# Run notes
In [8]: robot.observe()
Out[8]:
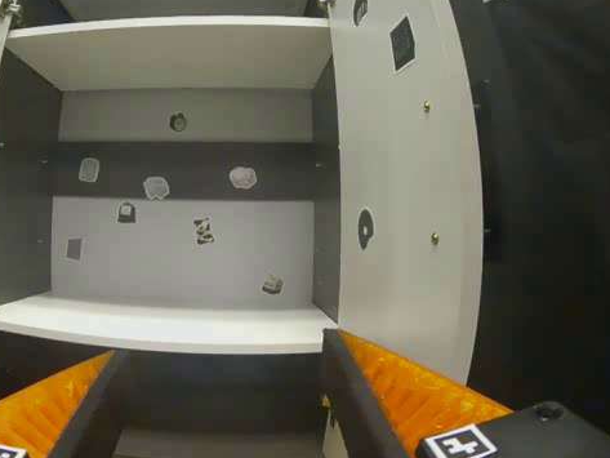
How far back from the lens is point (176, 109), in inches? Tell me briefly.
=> The image puts point (176, 109) at a depth of 28.7 inches.
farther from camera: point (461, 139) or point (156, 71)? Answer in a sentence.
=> Of point (461, 139) and point (156, 71), the one farther from the camera is point (156, 71).
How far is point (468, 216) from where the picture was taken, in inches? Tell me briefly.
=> From the lens, point (468, 216) is about 9.9 inches away.
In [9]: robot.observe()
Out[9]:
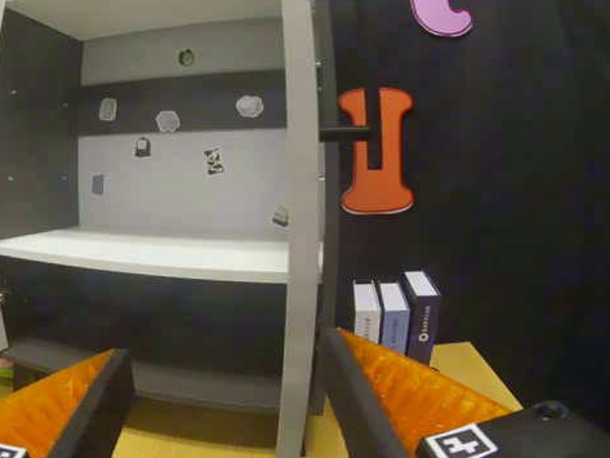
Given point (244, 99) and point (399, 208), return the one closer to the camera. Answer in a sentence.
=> Between point (244, 99) and point (399, 208), the one closer to the camera is point (244, 99).
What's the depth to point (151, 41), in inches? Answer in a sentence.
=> Relative to the camera, point (151, 41) sits at a depth of 27.9 inches.
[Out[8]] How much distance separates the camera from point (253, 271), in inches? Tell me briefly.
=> In camera coordinates, point (253, 271) has a depth of 30.3 inches.
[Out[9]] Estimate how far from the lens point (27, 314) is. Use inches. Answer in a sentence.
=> The distance from the camera to point (27, 314) comes out to 23.5 inches.
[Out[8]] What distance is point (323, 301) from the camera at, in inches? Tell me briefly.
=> The z-distance from the camera to point (323, 301) is 27.5 inches.
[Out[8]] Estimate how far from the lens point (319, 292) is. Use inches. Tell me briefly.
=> The distance between the lens and point (319, 292) is 28.8 inches.
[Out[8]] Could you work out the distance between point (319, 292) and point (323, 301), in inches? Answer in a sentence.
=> The direct distance between point (319, 292) and point (323, 301) works out to 1.4 inches.
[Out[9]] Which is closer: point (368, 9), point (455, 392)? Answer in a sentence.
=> In the comparison between point (368, 9) and point (455, 392), the closer to the camera is point (455, 392).
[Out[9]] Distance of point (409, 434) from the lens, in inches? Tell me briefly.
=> Point (409, 434) lies at roughly 3.7 inches from the camera.
